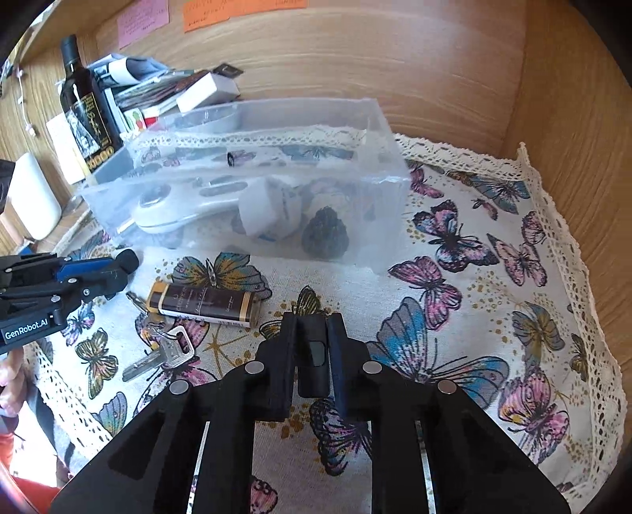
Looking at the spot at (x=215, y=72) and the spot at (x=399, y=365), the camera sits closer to the spot at (x=399, y=365).
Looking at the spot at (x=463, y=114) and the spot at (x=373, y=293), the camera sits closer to the spot at (x=373, y=293).
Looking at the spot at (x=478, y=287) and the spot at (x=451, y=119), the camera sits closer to the spot at (x=478, y=287).
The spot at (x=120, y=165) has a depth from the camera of 0.178 metres.
